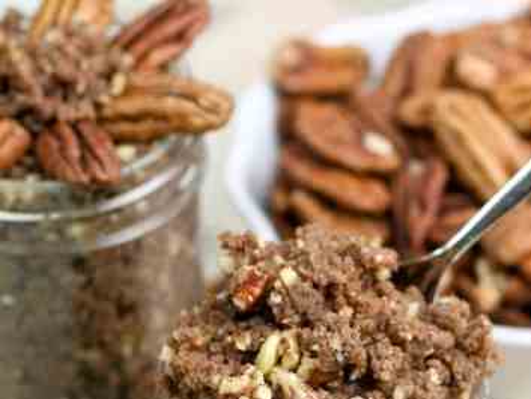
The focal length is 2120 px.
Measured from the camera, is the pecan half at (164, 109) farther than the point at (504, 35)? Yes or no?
no

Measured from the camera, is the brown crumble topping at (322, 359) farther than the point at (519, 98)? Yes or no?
no

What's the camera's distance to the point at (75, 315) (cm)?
51.4 centimeters or so.

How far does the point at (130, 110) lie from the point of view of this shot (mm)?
Maybe 508 millimeters.

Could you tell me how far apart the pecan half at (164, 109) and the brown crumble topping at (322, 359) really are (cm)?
About 9.7 centimeters, straight-line.

